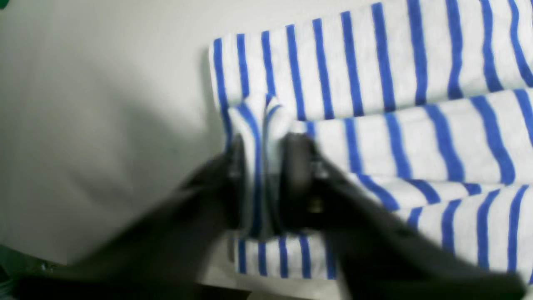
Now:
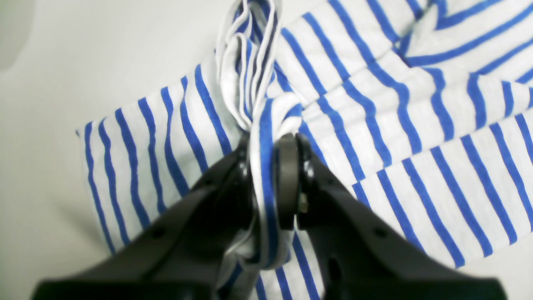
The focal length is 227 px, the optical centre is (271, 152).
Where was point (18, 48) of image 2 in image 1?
out of view
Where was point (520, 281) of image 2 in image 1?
out of view
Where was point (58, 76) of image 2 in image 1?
out of view
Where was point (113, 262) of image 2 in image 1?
on the gripper
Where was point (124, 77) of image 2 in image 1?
out of view
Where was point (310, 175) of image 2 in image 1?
on the gripper
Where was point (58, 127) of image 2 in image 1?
out of view
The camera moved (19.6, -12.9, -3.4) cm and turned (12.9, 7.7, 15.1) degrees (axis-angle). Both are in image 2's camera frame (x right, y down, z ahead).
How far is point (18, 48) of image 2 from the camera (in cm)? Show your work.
In image 1: out of view, so can't triangulate
Estimated depth ~ 20.9 cm
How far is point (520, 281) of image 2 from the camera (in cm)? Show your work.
In image 1: out of view, so can't triangulate
Estimated depth ~ 14.5 cm
